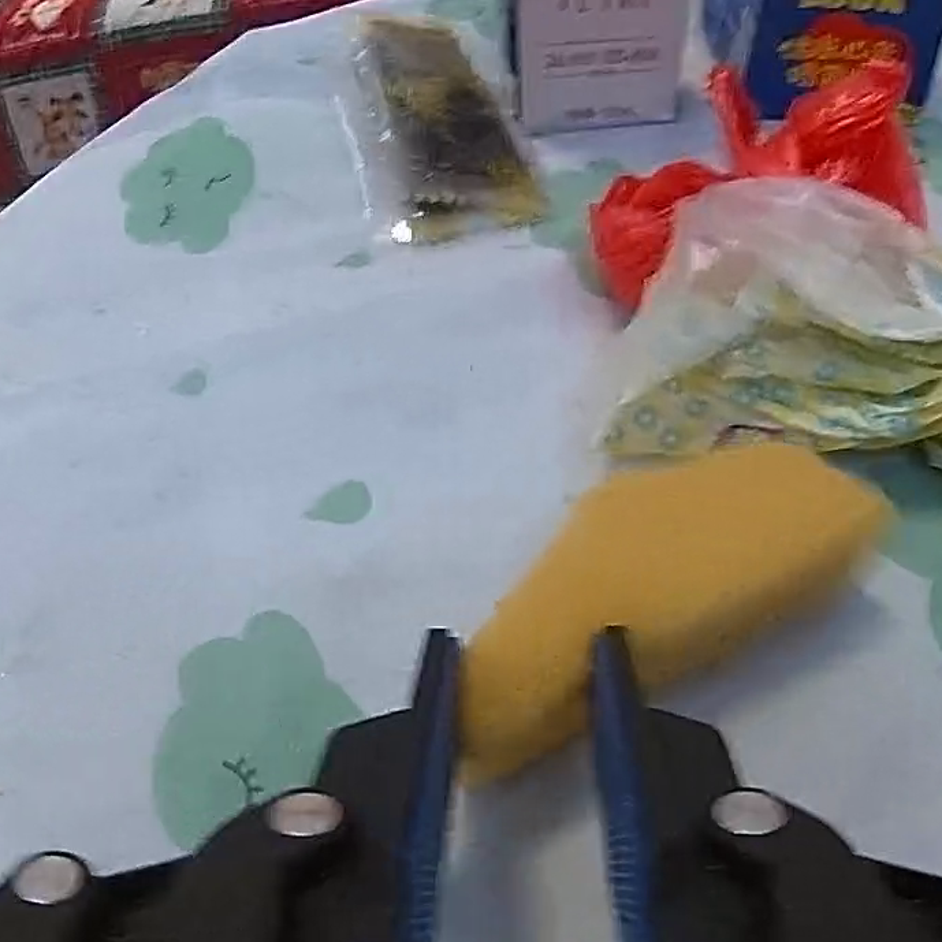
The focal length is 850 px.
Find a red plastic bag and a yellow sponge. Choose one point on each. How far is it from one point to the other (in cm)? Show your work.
Red plastic bag: pixel (781, 166), depth ≈ 17.8 cm
Yellow sponge: pixel (685, 589), depth ≈ 12.8 cm
Gap in the image plane ≈ 9.2 cm
Depth gap = 17.8 - 12.8 = 5.0 cm
Straight-line distance = √(gap in the image plane² + depth gap²) = √(9.2² + 5.0²) = 10.5 cm
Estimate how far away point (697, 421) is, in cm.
16.4
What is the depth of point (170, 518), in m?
0.166
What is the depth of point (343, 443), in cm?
18.0
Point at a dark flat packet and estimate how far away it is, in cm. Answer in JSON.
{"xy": [439, 131], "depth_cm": 23.4}
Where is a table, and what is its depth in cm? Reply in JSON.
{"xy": [111, 507], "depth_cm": 16.7}
